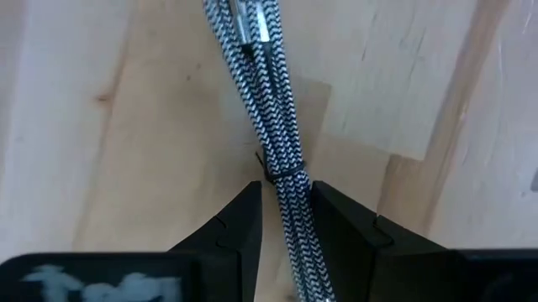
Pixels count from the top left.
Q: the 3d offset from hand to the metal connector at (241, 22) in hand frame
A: 1.9 centimeters to the left, 6.4 centimeters up and 0.5 centimeters forward, relative to the hand.
